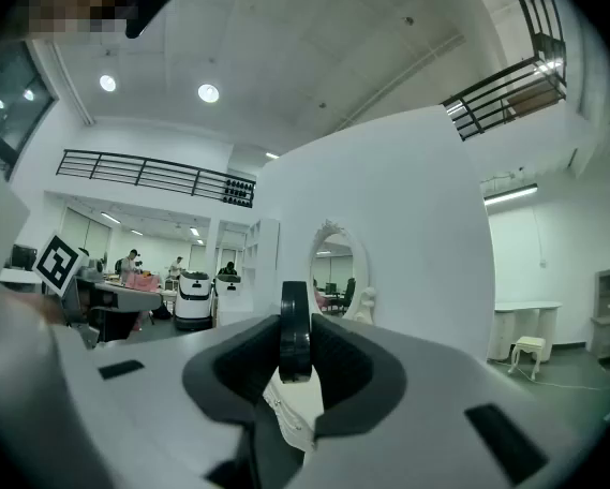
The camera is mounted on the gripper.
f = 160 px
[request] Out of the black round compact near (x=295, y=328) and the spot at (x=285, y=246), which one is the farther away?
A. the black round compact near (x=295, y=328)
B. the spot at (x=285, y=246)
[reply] B. the spot at (x=285, y=246)
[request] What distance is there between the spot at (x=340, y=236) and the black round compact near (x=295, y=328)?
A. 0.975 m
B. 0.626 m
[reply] A. 0.975 m
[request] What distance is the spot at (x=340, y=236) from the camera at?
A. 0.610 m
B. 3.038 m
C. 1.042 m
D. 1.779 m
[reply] C. 1.042 m
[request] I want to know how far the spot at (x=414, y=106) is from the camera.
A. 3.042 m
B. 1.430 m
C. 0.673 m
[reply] A. 3.042 m
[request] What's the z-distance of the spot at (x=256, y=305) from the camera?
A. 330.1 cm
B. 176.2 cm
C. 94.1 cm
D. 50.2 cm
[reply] B. 176.2 cm
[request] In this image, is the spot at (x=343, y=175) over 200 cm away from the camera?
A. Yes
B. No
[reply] B. No
